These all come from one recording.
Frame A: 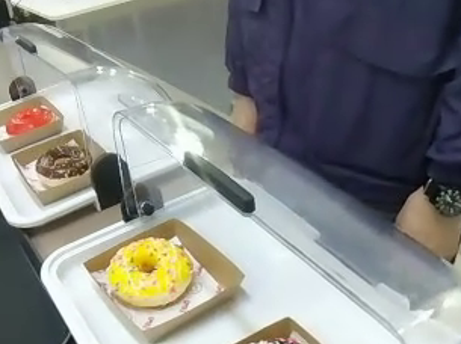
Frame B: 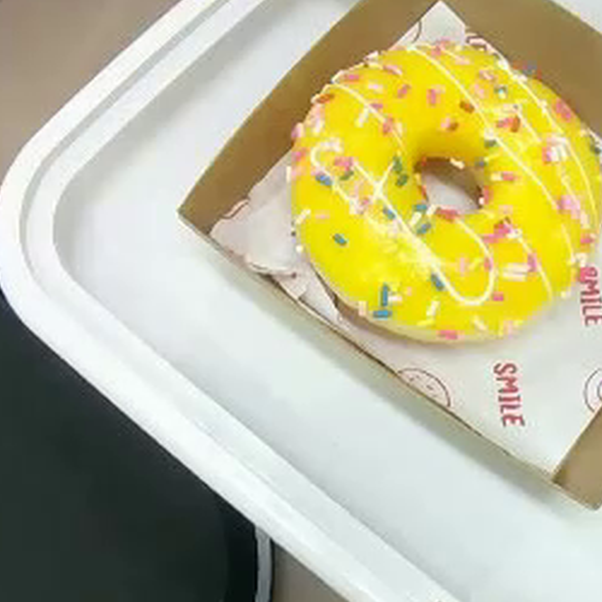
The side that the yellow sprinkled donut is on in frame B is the right.
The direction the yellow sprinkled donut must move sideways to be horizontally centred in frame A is right.
